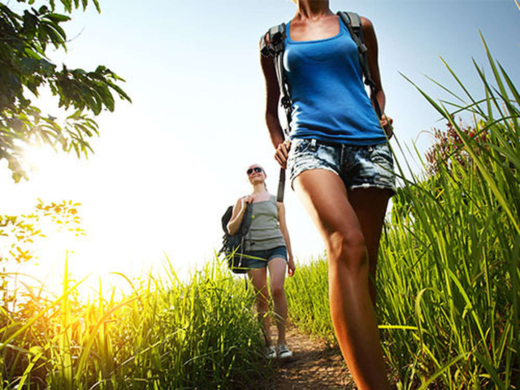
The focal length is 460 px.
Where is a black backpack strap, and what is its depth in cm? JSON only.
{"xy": [277, 54], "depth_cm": 191.7}
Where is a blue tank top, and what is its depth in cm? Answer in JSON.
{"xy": [329, 91], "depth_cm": 180.3}
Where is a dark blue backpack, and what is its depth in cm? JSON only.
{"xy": [235, 241], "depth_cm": 369.3}
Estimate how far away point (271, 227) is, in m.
3.757
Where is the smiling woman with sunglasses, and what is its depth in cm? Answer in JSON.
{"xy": [266, 254], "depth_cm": 370.1}
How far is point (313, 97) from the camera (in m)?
1.808
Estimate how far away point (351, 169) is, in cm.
174.4
